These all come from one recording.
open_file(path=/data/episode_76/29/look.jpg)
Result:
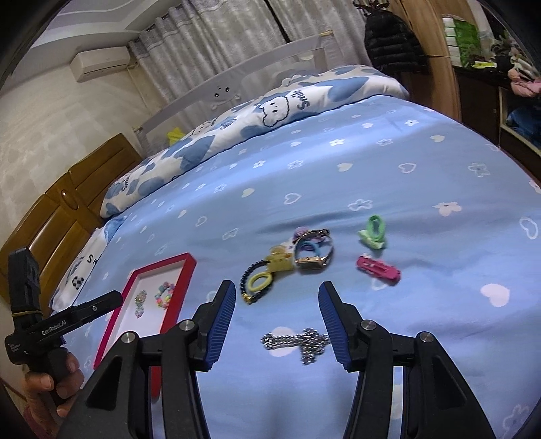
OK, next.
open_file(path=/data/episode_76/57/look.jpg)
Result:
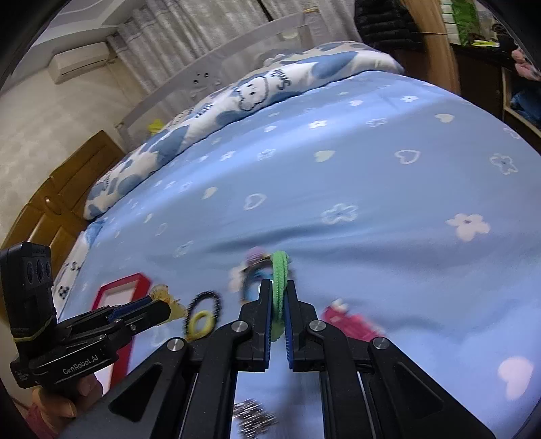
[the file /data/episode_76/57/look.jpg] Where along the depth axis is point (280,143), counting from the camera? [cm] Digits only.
43
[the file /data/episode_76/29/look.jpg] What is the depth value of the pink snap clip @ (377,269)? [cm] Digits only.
22
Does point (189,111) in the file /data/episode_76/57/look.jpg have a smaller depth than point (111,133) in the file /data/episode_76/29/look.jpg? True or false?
true
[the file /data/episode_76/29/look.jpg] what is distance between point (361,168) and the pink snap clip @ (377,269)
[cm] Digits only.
26
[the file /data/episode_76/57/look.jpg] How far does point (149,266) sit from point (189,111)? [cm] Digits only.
109
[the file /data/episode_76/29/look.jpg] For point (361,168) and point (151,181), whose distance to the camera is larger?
point (151,181)
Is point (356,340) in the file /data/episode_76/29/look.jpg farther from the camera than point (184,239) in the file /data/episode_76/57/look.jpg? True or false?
false
